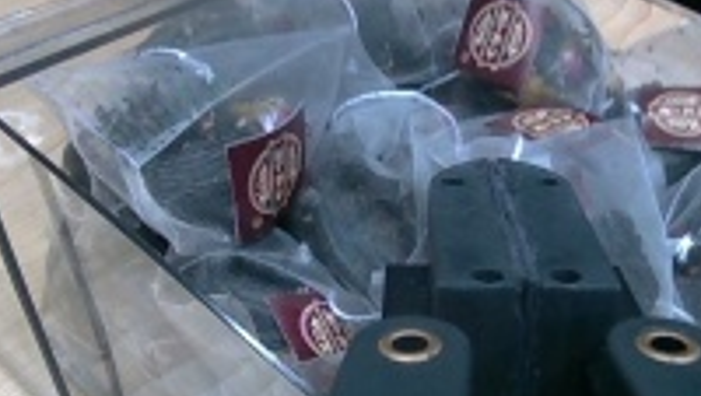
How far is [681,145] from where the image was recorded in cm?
16.7

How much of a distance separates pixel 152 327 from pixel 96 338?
0.112 ft

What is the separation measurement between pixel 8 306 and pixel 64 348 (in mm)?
15

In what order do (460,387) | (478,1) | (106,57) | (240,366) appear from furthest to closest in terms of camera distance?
(478,1), (106,57), (240,366), (460,387)

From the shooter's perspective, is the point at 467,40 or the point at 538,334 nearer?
the point at 538,334

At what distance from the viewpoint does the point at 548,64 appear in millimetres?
171

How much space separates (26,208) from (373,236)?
0.212ft

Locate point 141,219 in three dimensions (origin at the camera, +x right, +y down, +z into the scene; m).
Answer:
(-0.033, 0.003, 0.126)

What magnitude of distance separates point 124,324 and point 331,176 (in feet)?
0.165

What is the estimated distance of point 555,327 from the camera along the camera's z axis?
0.263 ft

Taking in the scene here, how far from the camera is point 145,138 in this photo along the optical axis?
130mm

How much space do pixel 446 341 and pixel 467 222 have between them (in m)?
0.026

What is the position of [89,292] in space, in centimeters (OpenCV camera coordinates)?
(-5.3, 1.9, 16.2)

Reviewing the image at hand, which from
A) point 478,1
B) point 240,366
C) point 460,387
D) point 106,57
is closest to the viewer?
point 460,387

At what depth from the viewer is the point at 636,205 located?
0.434ft

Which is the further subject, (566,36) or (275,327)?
(566,36)

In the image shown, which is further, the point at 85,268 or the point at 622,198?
the point at 85,268

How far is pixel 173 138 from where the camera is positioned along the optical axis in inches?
5.12

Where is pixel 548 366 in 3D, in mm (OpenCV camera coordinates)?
(21, 18, 81)

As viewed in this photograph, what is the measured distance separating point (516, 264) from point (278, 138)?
2.34 inches

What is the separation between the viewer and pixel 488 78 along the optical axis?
171 millimetres

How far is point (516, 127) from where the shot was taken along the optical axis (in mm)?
142

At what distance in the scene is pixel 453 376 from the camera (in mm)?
67
